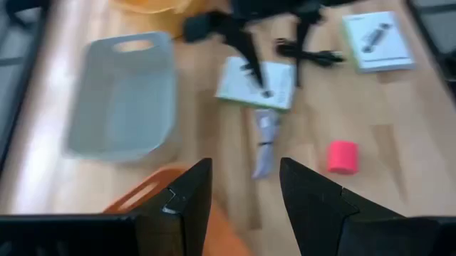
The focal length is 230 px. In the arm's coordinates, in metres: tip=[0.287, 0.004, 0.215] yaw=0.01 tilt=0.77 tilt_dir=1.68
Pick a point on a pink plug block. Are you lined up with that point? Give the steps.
Pink plug block: at (343, 152)
Where the gripper would land if lowered vertically: (255, 211)
Error right in the image ≈ 0.122 m
Error up in the image ≈ 0.071 m
Image right, in the arm's axes = (cos(yaw), sin(yaw)) = (cos(0.01), sin(0.01)) = (1.000, 0.010)
Image up, in the arm's axes = (-sin(yaw), cos(yaw)) = (-0.010, 1.000)
Move = error right × image right + error up × image up = 0.122 × (1.000, 0.010) + 0.071 × (-0.010, 1.000) = (0.121, 0.072) m
Goal = tip + move = (0.287, 0.004) + (0.121, 0.072) = (0.408, 0.076) m
Distance to move = √(0.121² + 0.072²) = 0.141 m
Lined up (within 0.02 m)? 0.141 ≥ 0.02, so no
